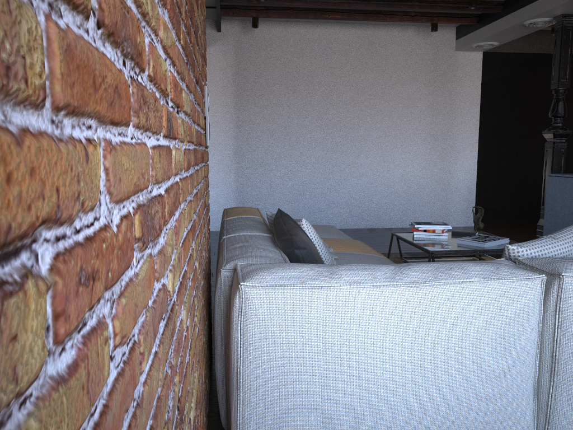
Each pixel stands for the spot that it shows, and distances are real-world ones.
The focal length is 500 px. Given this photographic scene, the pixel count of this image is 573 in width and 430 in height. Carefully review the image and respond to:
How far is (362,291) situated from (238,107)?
529 centimetres

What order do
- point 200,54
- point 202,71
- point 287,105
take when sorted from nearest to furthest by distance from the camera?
point 200,54
point 202,71
point 287,105

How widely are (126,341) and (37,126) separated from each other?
9.8 inches

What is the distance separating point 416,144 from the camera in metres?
6.85

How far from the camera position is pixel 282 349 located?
1.52m

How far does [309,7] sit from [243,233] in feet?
13.9

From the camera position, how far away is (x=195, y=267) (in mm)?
1410

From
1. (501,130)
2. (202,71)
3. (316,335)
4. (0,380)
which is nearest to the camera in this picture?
(0,380)

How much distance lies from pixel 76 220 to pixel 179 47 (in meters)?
0.82

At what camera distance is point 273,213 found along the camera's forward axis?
9.13ft

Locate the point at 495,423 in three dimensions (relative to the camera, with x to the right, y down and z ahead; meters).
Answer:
(0.69, 0.67, 1.64)

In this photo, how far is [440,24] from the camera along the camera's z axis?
21.6ft

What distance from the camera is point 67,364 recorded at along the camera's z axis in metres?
0.29

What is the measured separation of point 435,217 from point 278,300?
232 inches

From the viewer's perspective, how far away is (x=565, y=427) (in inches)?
66.5

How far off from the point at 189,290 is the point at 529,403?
1.24 metres

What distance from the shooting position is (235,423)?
62.6 inches

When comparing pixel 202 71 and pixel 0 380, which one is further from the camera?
pixel 202 71

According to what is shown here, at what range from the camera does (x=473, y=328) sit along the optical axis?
1587 mm

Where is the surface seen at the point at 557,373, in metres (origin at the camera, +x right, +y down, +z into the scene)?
(0.92, 0.53, 1.68)

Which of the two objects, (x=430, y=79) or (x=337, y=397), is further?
(x=430, y=79)

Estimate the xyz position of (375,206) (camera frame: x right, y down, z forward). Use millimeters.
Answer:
(1233, -165, 6897)

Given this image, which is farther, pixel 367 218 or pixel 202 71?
pixel 367 218
